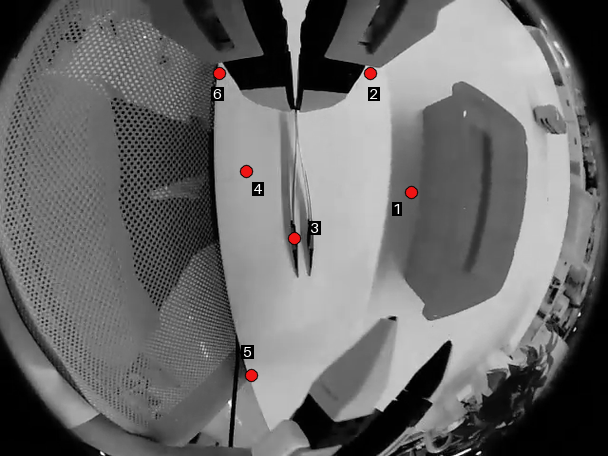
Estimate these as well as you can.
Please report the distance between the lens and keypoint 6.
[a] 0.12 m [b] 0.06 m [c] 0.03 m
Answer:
[a] 0.12 m
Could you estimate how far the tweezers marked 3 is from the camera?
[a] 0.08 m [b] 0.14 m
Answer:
[b] 0.14 m
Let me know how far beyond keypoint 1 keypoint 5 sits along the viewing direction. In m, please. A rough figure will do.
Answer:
0.04 m
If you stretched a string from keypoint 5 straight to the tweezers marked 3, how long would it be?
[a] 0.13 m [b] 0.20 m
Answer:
[b] 0.20 m
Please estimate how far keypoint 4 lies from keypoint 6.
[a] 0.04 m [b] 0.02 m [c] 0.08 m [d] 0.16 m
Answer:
[c] 0.08 m
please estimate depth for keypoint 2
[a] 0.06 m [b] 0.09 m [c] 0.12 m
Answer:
[c] 0.12 m
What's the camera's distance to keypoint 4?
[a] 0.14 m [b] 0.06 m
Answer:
[a] 0.14 m
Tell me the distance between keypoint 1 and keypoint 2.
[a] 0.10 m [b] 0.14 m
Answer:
[a] 0.10 m
